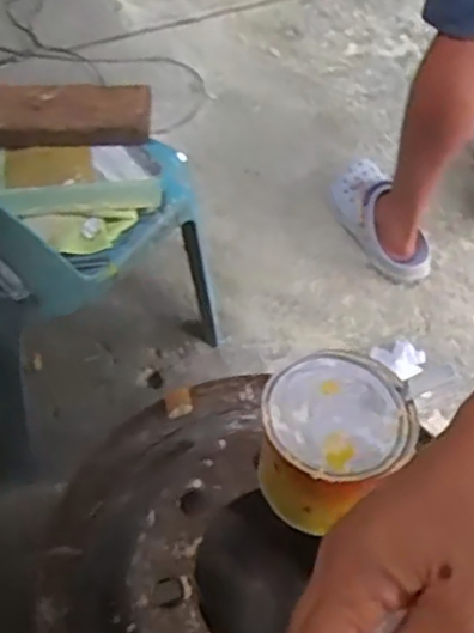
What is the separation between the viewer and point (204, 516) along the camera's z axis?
95.7 centimetres

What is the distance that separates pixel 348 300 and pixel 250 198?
11.86 inches

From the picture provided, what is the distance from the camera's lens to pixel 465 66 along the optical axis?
1215 mm

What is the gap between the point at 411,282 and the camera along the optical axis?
1.467 m

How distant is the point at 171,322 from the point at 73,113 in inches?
17.61

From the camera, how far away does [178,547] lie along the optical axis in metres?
0.915

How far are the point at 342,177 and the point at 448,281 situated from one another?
0.287 metres

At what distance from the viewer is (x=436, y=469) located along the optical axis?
1.111 ft

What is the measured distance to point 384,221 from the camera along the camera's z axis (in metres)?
1.436

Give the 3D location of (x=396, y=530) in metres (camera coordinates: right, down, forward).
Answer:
(0.063, 0.085, 0.322)

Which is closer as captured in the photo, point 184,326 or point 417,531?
point 417,531

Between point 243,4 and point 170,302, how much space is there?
894 millimetres

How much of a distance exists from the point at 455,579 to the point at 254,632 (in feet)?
2.823

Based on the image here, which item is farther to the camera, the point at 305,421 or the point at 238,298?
the point at 238,298

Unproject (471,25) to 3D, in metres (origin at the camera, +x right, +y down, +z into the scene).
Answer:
(0.329, -0.411, 1.118)

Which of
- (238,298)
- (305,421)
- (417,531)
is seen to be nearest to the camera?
(417,531)

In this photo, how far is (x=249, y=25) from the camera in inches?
72.24

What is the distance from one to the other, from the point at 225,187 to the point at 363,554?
1304 millimetres

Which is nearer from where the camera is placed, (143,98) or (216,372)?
(143,98)

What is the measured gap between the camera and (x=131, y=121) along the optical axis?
1.085 meters

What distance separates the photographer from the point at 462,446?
1.121 ft

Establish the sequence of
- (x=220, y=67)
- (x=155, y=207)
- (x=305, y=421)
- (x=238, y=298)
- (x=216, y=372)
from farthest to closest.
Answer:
(x=220, y=67), (x=238, y=298), (x=216, y=372), (x=155, y=207), (x=305, y=421)

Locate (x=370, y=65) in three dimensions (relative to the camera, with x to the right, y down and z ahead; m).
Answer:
(0.311, -0.588, 1.838)
